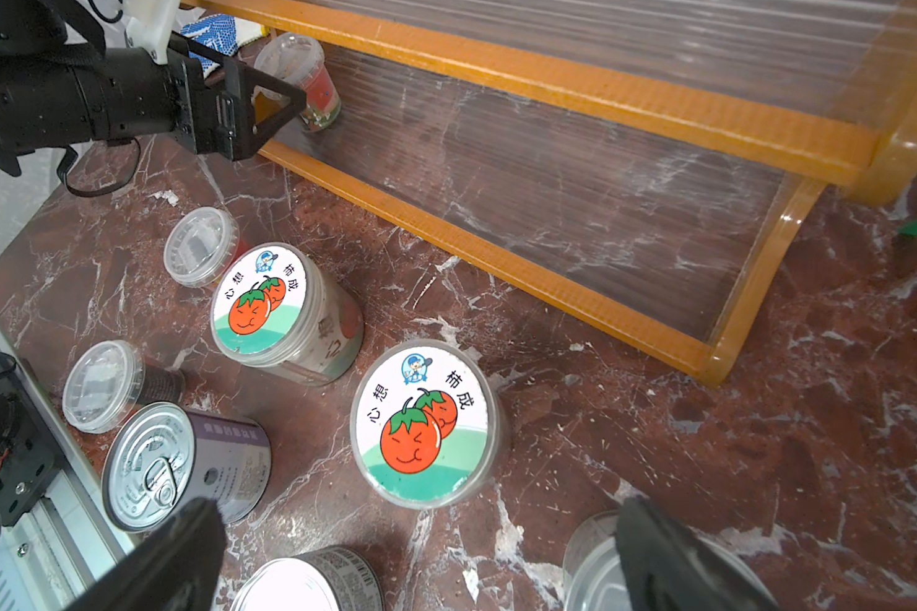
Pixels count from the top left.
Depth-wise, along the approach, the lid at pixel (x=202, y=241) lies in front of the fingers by 28.1 cm.
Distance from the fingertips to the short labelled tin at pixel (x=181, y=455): 24.2 cm.
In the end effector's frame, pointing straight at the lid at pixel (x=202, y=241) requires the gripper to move down.
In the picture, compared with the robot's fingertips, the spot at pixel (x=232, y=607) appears lower.
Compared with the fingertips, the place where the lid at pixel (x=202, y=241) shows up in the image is higher.
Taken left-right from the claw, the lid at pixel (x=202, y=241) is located 19.4 cm left.
